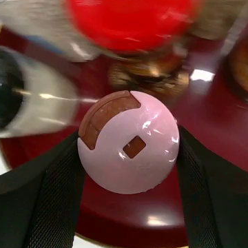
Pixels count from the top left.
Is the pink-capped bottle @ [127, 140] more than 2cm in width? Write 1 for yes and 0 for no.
1

